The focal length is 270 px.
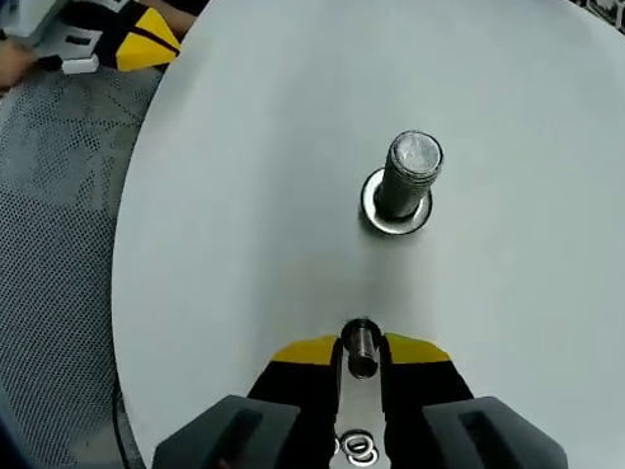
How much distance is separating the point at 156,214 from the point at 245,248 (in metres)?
0.079

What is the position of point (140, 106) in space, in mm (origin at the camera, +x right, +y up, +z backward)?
(-173, 119, -200)

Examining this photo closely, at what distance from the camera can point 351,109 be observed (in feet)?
0.521

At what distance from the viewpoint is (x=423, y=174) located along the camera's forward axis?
0.080 m

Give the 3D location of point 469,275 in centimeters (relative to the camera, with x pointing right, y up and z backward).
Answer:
(8.5, -2.4, -12.7)

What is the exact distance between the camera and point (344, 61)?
0.553ft

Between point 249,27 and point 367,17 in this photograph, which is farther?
point 249,27

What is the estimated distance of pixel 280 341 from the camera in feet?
0.456

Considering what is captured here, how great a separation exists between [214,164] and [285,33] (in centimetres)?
13.5

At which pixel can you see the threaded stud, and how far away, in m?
(404, 177), 0.085 m

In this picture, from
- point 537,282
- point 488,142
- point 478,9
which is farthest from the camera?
point 478,9

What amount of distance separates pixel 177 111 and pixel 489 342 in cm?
27.7

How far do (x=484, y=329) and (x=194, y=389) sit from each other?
0.179 meters

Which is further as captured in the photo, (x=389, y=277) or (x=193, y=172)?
(x=193, y=172)

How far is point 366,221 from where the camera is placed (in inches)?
5.64

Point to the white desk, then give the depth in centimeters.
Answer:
[537, 104], 13.6 centimeters

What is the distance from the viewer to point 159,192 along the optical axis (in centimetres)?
17.2

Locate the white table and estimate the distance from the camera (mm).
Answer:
[562,234], 118 mm

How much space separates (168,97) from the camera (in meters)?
0.194

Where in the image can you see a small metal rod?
(361, 346)

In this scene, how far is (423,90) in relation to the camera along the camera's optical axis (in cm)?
15.3
